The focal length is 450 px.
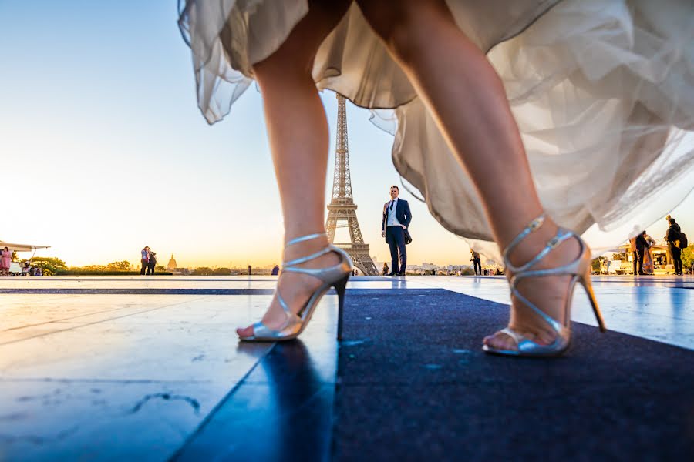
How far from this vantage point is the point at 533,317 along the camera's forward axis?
0.78 m

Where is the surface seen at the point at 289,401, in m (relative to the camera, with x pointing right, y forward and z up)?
(-0.06, 0.48, -0.18)

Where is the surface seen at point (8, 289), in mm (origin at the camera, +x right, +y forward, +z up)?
(-2374, 3174, -414)

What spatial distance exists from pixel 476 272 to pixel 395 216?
4.98 m

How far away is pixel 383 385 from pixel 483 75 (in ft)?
1.85

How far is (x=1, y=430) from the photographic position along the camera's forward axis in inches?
15.7

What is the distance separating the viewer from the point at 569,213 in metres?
1.29

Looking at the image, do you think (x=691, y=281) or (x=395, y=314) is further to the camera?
(x=691, y=281)

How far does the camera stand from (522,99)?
49.1 inches

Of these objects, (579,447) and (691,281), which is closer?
(579,447)

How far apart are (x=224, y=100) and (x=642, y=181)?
1151mm

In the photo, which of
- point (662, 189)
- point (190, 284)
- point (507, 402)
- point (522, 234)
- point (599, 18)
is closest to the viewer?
point (507, 402)

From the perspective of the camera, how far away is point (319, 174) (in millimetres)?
995

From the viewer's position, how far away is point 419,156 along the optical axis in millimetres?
1429

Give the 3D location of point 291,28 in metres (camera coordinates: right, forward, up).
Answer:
(-0.11, 0.87, 0.39)

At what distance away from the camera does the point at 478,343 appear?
828 mm

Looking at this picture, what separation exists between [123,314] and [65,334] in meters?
0.42

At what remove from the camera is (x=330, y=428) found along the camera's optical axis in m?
0.39

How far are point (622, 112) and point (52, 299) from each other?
7.61 feet

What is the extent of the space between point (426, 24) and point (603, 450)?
72 centimetres

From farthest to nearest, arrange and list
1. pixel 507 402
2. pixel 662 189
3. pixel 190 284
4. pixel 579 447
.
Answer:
pixel 190 284 > pixel 662 189 > pixel 507 402 > pixel 579 447

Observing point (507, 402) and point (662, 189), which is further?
point (662, 189)

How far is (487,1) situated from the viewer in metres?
0.95
